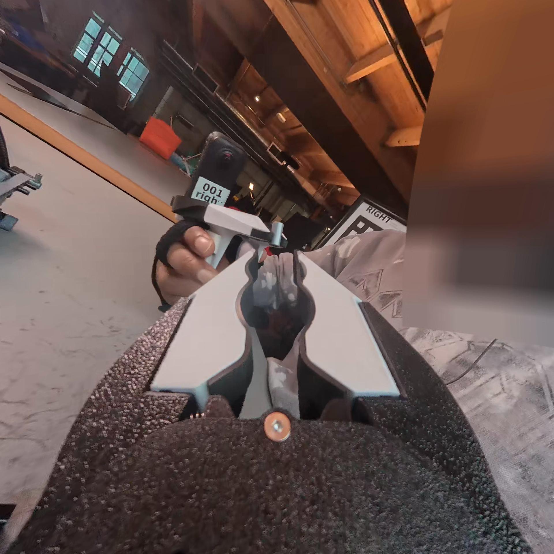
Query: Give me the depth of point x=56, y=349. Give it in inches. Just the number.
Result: 6.7
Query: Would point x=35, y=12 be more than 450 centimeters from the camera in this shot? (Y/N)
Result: N
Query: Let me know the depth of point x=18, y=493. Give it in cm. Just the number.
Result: 10.7
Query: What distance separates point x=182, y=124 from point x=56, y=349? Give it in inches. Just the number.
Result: 239.5
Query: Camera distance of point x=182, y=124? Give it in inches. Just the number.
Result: 194.5
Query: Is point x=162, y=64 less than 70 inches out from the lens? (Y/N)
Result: N
